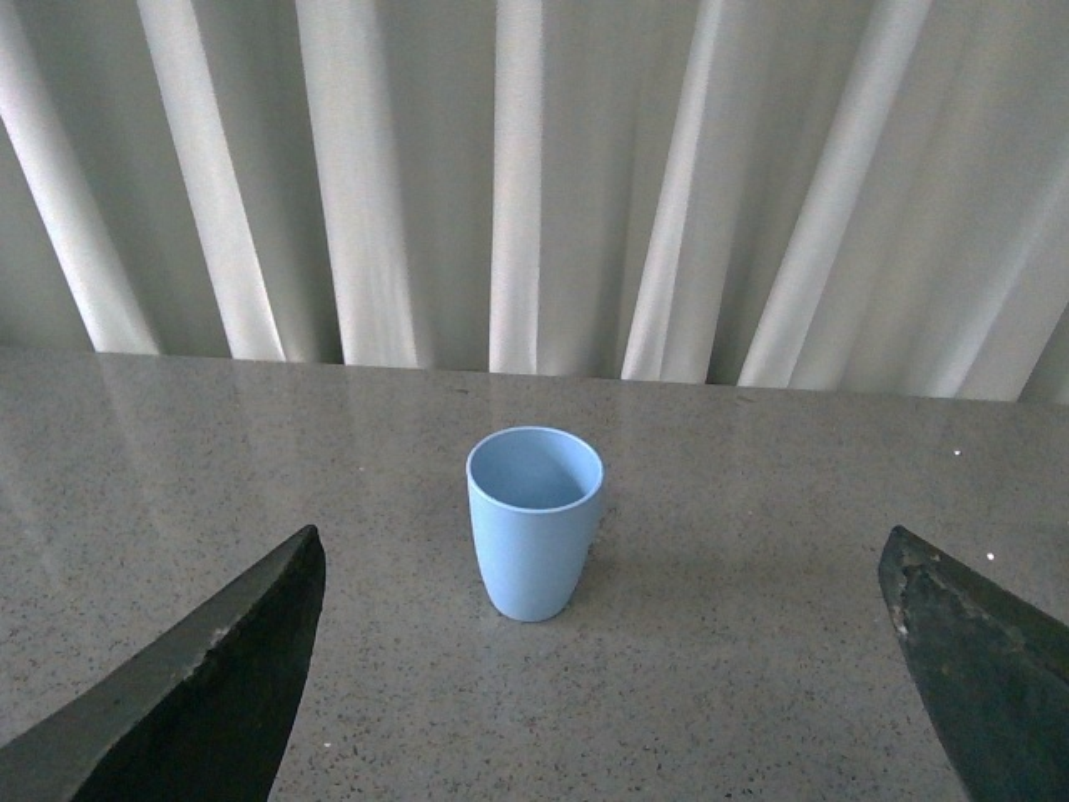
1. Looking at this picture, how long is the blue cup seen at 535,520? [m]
Roughly 0.120 metres at its longest.
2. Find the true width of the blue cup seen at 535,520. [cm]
Roughly 7.0 centimetres.
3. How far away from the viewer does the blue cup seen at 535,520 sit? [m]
Approximately 0.349 metres.
